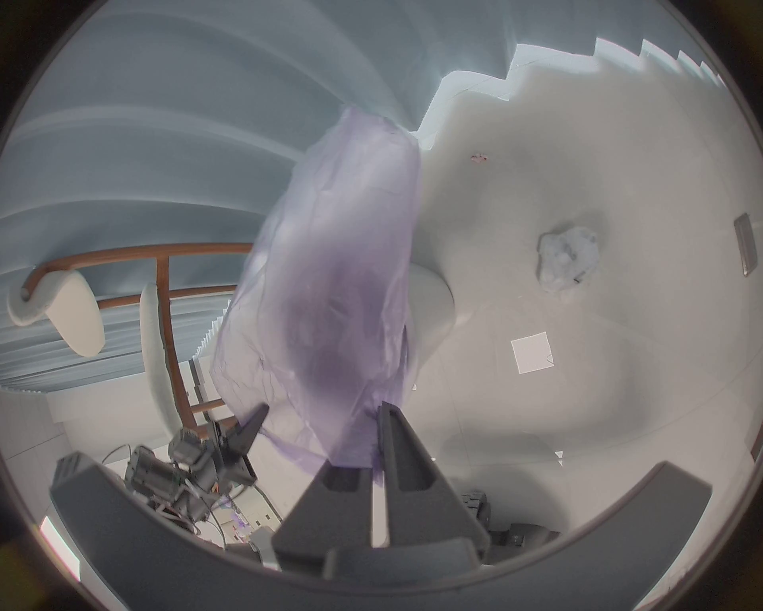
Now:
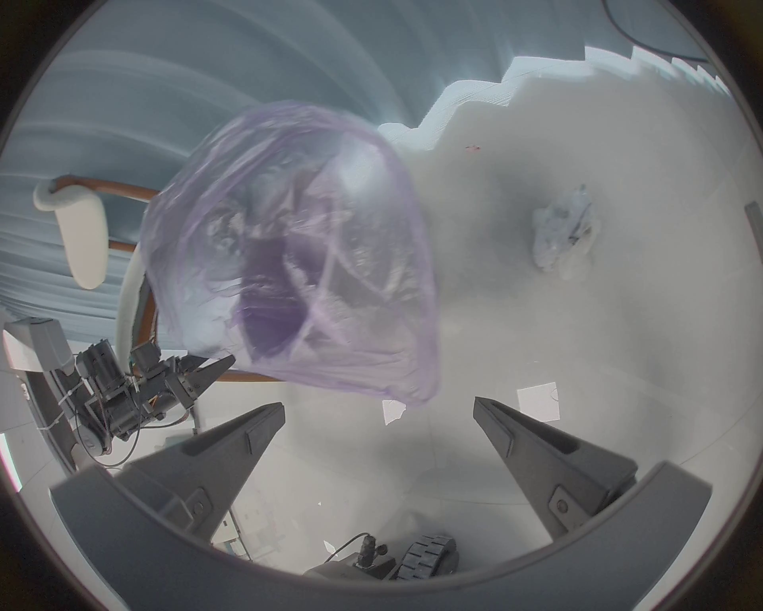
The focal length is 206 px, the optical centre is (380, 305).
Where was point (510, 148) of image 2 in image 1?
[518, 160]
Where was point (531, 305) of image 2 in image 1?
[535, 321]
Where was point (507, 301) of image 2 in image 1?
[516, 317]
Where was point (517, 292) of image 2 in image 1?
[524, 310]
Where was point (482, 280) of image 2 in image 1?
[494, 298]
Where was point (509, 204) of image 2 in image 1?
[518, 225]
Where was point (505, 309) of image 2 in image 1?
[514, 324]
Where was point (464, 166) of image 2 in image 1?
[472, 178]
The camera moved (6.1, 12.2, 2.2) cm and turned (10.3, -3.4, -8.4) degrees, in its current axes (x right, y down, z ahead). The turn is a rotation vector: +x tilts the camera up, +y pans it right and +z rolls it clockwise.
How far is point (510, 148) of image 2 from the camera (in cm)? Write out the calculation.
Same point in image 1: (518, 160)
Lens distortion: too large to triangulate
Estimated depth ≈ 28.6 cm
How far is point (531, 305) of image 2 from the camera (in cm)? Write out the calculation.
Same point in image 1: (535, 321)
Lens distortion: too large to triangulate
Estimated depth ≈ 25.7 cm
